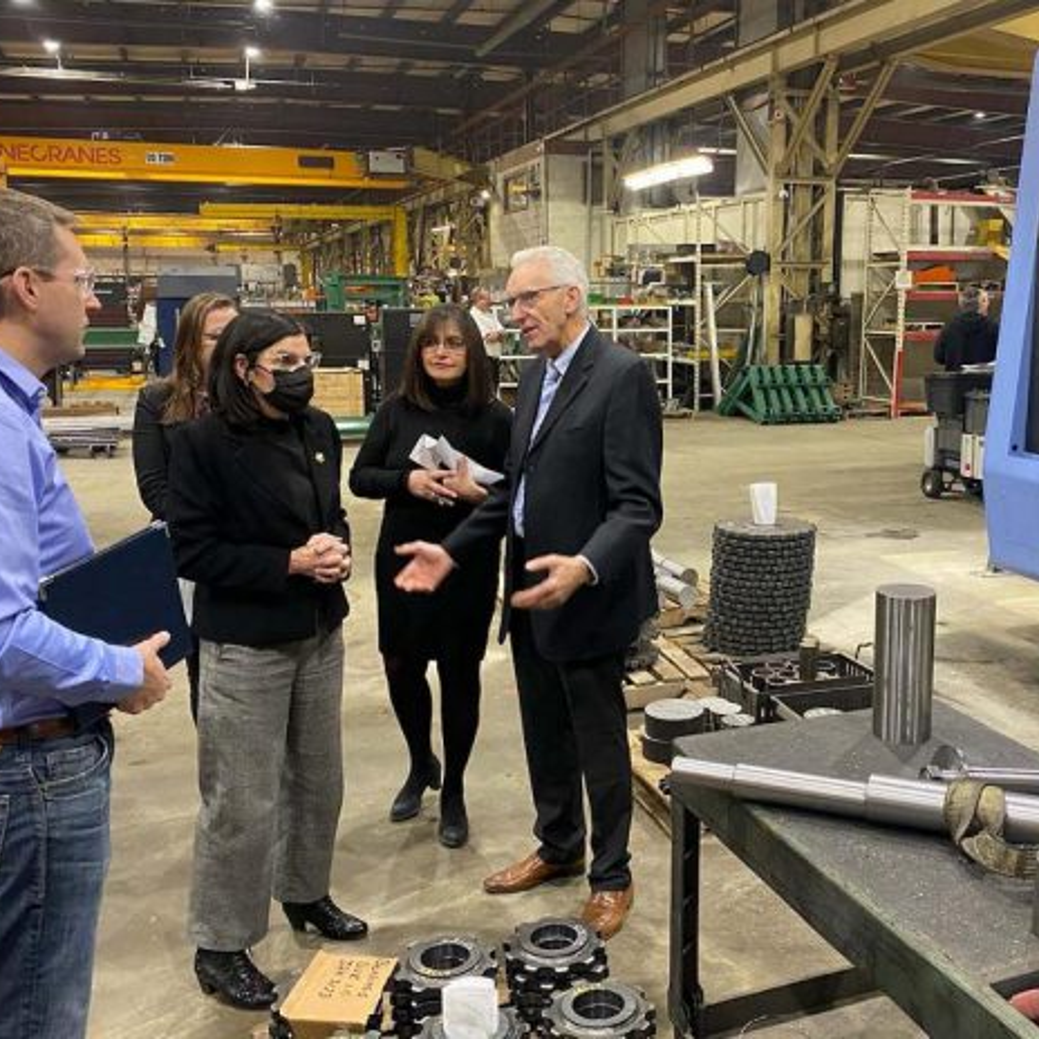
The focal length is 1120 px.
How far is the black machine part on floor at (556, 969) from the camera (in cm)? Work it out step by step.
Opposite edges: (509, 1004), (599, 938)
True size ≈ 23.4 cm
Size in pixels = sqrt((599 - 509)^2 + (1004 - 938)^2) = 112 px
Distance from the camera = focal length * true size / size in pixels = 1120 * 23.4 / 112 = 234.0 cm
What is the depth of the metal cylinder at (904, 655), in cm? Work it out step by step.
Opposite edges: (906, 583), (900, 747)
True size ≈ 27.8 cm
Size in pixels = sqrt((906 - 900)^2 + (747 - 583)^2) = 164 px
Distance from the camera = focal length * true size / size in pixels = 1120 * 27.8 / 164 = 189.9 cm
